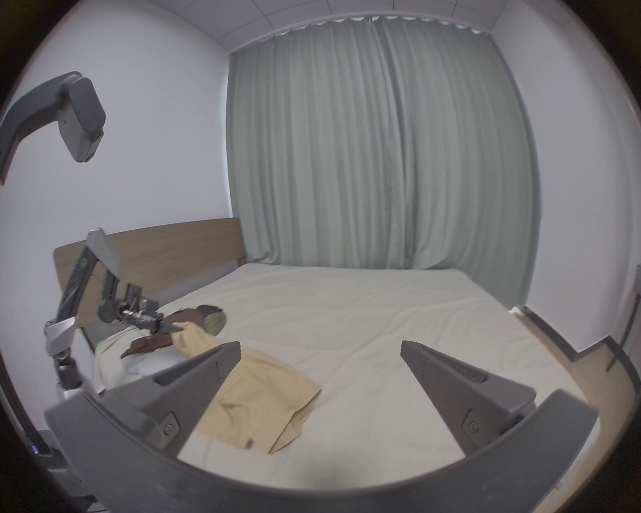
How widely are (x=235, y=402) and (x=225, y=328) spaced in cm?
44.4

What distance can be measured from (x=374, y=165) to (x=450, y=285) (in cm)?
100.7

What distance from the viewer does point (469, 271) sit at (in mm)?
1159

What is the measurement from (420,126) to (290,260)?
156.4 cm

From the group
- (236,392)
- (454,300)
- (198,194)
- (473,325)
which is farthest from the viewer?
(198,194)

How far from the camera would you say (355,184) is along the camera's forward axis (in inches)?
50.03

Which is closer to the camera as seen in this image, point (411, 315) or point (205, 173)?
point (411, 315)

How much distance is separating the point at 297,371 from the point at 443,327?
1.940ft

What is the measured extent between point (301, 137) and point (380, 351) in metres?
1.547

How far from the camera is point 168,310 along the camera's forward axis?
2.519 ft

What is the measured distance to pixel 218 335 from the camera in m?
0.631

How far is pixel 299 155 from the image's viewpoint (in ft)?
4.265

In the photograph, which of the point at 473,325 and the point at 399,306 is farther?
the point at 399,306

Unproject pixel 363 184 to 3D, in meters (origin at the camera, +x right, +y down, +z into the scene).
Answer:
(0.334, -0.560, 1.260)

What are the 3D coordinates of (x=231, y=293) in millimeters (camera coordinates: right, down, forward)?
(-567, 233, 1017)

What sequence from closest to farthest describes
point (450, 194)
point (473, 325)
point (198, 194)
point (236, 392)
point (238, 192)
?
point (236, 392) → point (473, 325) → point (450, 194) → point (198, 194) → point (238, 192)

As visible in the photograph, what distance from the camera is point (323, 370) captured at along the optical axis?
46.4 cm

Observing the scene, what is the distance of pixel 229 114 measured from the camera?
1.300 metres

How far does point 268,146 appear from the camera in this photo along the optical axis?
136.5 cm

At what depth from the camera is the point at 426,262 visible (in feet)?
4.006

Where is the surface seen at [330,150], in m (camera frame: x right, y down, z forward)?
(0.078, -0.845, 1.243)

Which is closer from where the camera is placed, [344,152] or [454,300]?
[454,300]

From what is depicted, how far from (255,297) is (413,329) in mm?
837
